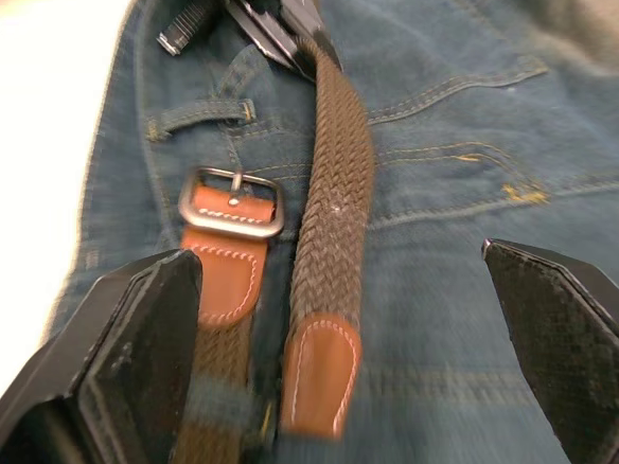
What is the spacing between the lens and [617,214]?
0.598 ft

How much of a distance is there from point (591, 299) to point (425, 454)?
0.278 ft

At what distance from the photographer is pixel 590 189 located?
0.618ft

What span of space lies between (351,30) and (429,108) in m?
0.077

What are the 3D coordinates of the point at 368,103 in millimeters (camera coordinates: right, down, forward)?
(31, -68, 218)

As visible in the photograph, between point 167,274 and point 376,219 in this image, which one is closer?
point 167,274

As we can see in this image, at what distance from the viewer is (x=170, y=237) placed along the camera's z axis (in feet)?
0.507

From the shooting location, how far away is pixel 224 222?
14.1 cm

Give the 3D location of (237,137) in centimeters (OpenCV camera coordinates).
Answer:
(-3.0, -4.0, 17.6)

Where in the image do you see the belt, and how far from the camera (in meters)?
[331, 161], 0.152 meters

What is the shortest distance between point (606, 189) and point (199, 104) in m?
0.188

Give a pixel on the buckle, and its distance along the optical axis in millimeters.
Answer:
(231,201), 148 millimeters

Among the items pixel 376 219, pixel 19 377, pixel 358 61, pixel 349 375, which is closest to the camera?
pixel 19 377

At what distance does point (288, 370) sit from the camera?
4.45 inches

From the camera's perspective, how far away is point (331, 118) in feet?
0.545

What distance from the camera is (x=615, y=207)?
0.184 metres

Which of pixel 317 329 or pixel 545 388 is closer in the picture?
pixel 545 388

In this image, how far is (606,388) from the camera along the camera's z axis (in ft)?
0.204

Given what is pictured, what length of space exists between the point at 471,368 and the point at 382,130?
0.381ft
